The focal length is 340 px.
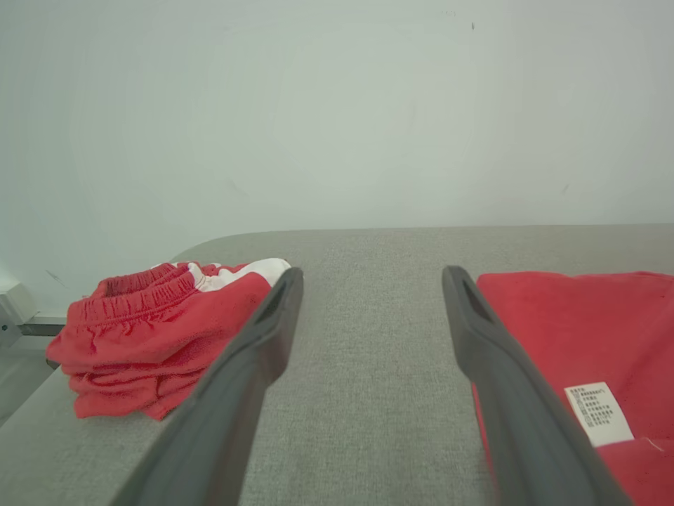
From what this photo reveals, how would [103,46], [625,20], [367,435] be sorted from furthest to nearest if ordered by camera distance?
1. [103,46]
2. [625,20]
3. [367,435]

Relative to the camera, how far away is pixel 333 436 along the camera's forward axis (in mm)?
206

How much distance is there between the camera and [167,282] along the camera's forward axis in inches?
10.46

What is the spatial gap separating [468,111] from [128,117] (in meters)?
0.566

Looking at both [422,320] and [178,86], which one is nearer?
[422,320]

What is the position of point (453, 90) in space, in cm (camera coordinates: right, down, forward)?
(18.0, -25.1, 51.8)

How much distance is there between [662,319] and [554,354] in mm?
105

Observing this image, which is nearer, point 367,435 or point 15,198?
point 367,435

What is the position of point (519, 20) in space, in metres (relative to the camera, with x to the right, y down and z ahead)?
(0.259, -0.334, 0.467)

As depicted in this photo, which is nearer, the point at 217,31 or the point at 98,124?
the point at 217,31

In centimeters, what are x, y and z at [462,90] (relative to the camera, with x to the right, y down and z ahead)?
(19.3, -25.1, 51.6)

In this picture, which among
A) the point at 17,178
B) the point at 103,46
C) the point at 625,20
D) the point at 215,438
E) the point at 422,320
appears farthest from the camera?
the point at 17,178

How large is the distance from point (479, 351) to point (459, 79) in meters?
0.541

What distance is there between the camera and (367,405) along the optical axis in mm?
219

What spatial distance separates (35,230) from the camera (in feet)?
2.444

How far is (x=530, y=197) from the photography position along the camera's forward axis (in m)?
0.572

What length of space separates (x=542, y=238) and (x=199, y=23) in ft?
1.887

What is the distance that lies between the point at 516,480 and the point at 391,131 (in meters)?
0.557

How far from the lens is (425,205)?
23.75 inches

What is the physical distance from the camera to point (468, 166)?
1.847ft

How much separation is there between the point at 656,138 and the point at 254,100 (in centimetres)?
65.7

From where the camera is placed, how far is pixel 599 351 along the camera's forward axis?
0.705 ft

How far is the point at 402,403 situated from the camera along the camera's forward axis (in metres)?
0.216
